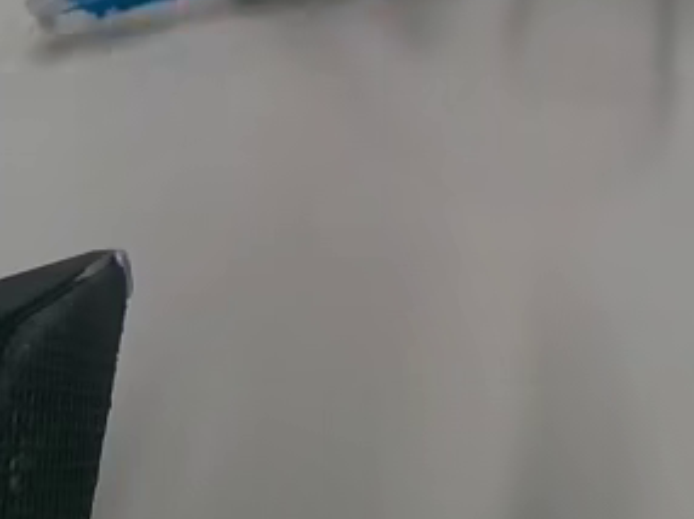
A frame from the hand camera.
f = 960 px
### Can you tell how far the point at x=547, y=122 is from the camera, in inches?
10

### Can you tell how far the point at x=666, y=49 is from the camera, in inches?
12

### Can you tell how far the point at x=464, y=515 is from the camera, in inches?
7

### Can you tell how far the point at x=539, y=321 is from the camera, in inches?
8

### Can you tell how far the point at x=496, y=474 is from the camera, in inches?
7

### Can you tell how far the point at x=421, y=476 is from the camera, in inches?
7

